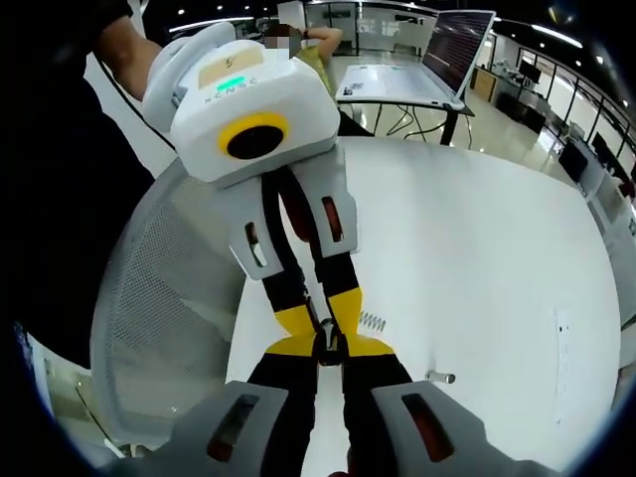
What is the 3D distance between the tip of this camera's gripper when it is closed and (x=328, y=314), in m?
0.141

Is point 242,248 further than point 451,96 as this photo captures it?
No

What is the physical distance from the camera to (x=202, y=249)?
0.965 feet

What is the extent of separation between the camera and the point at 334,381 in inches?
8.51

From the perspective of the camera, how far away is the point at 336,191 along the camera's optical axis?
0.116 m

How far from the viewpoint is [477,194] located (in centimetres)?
35.8

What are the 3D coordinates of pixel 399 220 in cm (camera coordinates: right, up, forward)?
(12.1, 3.7, 33.5)

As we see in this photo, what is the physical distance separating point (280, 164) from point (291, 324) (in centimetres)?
9.3

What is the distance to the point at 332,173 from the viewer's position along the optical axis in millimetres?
114

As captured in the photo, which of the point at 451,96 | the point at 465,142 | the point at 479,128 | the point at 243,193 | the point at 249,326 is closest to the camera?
the point at 243,193

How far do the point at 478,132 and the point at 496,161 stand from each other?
2.300m

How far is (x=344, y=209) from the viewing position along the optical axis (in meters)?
0.117

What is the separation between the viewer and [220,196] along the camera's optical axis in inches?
4.34

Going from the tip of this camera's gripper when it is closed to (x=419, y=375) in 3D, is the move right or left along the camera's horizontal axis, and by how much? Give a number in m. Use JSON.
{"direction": "right", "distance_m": 0.113}

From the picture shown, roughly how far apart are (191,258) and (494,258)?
49.7 cm

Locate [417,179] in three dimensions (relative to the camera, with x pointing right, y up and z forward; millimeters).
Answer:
(184, 128, 385)

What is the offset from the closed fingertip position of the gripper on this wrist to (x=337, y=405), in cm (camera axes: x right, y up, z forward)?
(0.9, -13.5, 7.2)

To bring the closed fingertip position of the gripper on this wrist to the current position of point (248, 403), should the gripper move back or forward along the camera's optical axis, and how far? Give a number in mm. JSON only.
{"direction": "back", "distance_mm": 76}

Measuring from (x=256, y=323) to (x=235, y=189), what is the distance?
0.210 meters

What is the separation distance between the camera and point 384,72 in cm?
42.6

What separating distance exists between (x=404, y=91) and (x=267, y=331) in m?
0.504

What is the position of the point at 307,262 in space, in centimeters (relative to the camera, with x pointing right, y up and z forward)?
(-2.8, -3.0, 30.6)

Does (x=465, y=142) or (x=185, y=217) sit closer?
(x=185, y=217)

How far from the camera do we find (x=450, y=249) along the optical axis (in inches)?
11.70

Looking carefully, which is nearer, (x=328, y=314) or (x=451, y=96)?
(x=328, y=314)

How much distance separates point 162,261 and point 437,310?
38.8 centimetres

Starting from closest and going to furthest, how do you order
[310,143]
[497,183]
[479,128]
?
1. [310,143]
2. [497,183]
3. [479,128]
